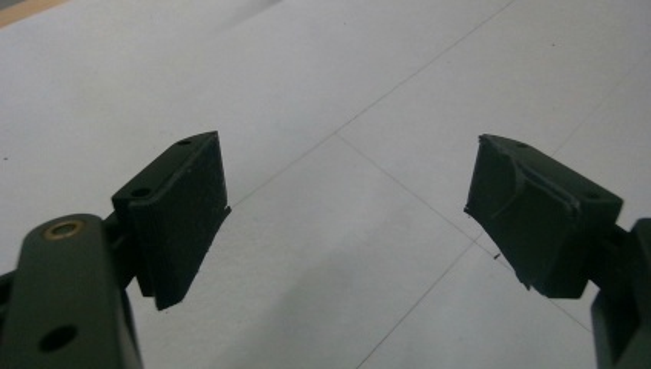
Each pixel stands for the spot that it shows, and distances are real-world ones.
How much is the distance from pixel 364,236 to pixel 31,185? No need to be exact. About 7 in.
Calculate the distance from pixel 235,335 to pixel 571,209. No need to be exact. About 5 in.
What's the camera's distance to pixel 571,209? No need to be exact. About 3 in.
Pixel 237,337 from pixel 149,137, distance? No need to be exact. About 5 in.
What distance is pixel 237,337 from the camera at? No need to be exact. About 5 in.
